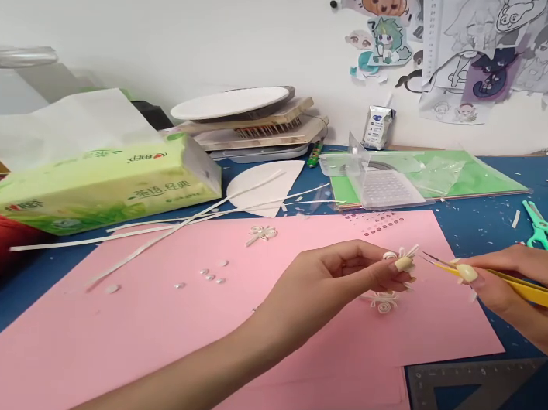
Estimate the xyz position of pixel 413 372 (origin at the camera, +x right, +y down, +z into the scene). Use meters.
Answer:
(0.093, 0.164, 0.151)

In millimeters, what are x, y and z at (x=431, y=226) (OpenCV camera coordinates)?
(184, 35, 260)

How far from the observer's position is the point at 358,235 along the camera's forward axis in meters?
0.278

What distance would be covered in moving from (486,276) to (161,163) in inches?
13.28

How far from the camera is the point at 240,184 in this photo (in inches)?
16.17

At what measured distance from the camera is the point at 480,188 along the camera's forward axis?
11.07 inches

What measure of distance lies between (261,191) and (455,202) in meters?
0.279

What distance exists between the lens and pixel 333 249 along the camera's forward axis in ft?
0.556

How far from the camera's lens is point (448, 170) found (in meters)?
0.311

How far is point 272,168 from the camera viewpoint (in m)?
0.445

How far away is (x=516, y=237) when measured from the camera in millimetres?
212

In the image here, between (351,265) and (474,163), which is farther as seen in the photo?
(474,163)

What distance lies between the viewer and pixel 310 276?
15.5cm

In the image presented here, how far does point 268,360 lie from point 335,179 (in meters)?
0.298

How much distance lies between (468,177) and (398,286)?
0.972 ft

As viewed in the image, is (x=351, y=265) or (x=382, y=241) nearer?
(x=351, y=265)

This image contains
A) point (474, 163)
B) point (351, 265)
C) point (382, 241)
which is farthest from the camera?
point (474, 163)

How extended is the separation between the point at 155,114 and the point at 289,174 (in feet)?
1.182

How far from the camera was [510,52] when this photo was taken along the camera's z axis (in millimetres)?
301

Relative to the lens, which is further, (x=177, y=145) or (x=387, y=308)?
(x=177, y=145)

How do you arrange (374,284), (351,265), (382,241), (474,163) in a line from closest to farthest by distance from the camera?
(374,284)
(351,265)
(382,241)
(474,163)

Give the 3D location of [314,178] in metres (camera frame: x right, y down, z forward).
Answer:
(0.061, -0.057, 0.403)

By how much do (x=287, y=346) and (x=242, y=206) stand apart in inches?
9.96
